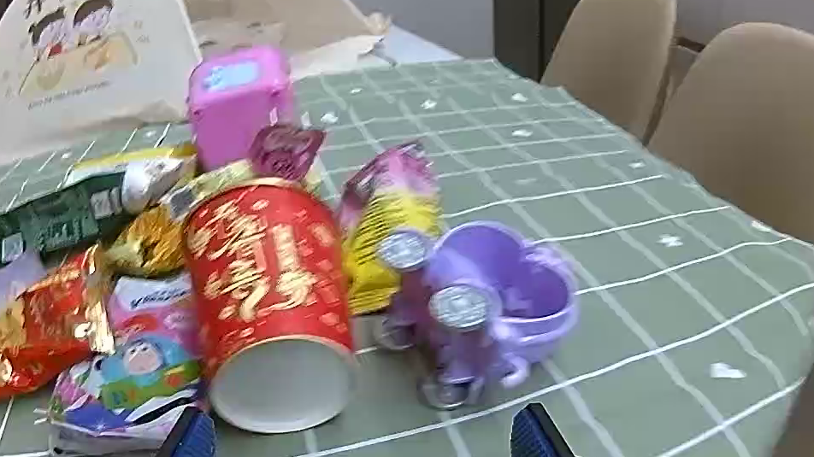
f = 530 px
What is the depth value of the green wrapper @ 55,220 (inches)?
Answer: 11.0 in
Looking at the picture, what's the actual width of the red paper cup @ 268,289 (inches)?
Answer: 2.0 in
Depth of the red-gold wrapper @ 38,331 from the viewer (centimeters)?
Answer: 20.8 cm
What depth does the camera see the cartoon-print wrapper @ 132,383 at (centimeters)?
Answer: 18.9 cm
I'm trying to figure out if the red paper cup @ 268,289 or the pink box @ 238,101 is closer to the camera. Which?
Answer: the red paper cup
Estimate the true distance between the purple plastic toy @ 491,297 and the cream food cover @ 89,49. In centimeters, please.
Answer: 56.8 cm
